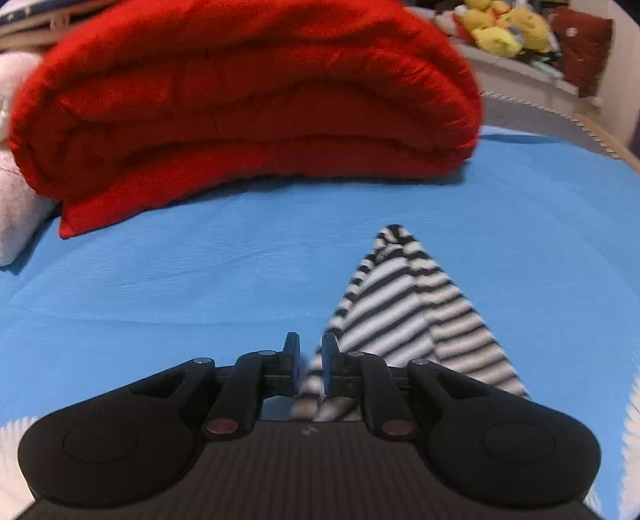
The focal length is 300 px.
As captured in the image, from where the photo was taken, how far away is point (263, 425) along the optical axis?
0.198ft

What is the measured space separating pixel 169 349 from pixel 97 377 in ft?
0.234

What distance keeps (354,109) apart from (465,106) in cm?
12.0

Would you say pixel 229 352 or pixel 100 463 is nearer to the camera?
pixel 100 463

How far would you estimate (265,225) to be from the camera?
0.939ft

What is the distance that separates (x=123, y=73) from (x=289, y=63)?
0.140 meters

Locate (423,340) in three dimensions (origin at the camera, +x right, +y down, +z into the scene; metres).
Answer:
(0.071, 0.047, 0.177)

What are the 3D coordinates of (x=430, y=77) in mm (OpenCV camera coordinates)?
(105, -169, 209)

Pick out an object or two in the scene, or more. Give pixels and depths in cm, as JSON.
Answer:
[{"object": "red folded blanket", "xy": [248, 108], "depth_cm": 22.9}]

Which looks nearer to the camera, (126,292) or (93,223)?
(126,292)

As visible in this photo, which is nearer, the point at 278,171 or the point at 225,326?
the point at 225,326

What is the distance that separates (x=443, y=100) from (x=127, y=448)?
313 mm

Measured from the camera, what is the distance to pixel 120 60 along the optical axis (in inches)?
6.16

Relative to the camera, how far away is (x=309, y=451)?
0.052m

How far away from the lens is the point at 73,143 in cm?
20.7

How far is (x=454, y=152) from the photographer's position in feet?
0.961

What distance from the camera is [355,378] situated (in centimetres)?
9.6

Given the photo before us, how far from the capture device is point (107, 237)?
0.280 m
